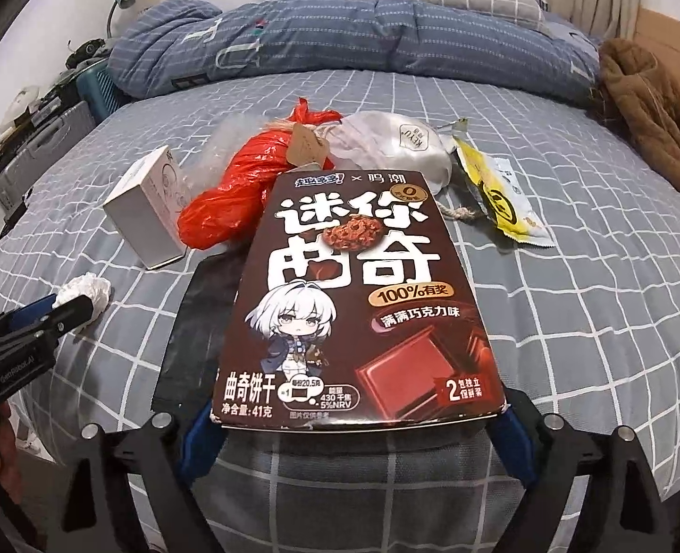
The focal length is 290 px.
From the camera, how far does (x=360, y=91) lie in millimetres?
467

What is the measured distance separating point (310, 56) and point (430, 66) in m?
0.299

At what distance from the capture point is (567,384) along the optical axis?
11.6 centimetres

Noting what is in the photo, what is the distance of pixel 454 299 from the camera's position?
0.099m

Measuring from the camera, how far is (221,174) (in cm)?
21.7

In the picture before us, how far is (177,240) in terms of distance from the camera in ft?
0.631

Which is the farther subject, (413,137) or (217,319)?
(413,137)

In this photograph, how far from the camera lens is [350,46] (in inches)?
21.24

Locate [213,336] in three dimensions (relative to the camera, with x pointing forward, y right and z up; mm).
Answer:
(142, -67, -31)

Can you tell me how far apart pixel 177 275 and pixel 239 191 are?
0.078 metres

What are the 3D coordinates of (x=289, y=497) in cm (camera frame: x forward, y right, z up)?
(9.6, -2.3, -9.3)

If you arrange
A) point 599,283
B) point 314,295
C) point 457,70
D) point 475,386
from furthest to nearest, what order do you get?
1. point 457,70
2. point 599,283
3. point 314,295
4. point 475,386

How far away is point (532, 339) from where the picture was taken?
13.6cm

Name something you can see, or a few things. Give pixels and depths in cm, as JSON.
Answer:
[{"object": "yellow wrapper", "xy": [500, 197], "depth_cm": 19.9}, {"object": "brown cookie box", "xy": [359, 301], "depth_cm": 10.1}, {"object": "white cloth pouch", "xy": [396, 148], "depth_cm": 21.3}, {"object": "black pouch", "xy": [198, 334], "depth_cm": 14.4}]

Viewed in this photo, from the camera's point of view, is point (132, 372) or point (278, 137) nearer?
point (132, 372)

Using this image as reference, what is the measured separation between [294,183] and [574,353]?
19.5 centimetres

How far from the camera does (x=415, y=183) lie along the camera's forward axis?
6.18 inches

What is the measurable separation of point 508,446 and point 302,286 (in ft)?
0.293
